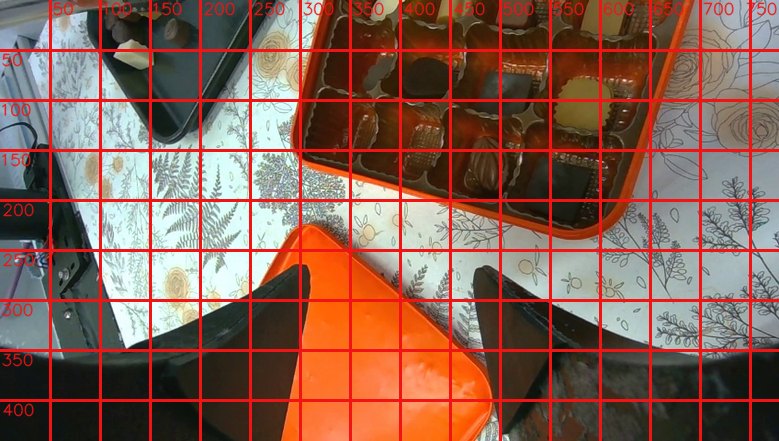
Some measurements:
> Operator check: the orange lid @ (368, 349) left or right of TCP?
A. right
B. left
B.
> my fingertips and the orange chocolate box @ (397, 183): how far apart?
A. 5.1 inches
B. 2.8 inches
B.
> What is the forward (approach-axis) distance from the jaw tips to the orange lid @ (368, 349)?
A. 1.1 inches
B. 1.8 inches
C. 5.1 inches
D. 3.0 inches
A.
